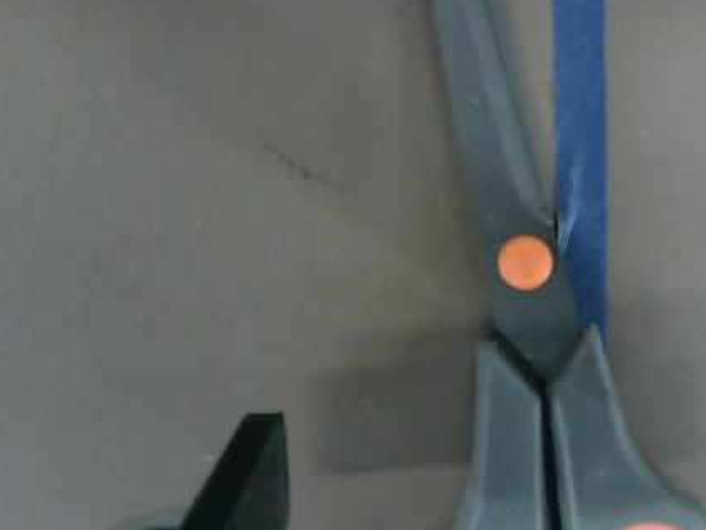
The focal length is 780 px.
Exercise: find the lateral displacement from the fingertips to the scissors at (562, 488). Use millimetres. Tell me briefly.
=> From here, 8 mm right.
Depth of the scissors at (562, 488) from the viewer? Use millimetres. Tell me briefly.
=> 148 mm, roughly.
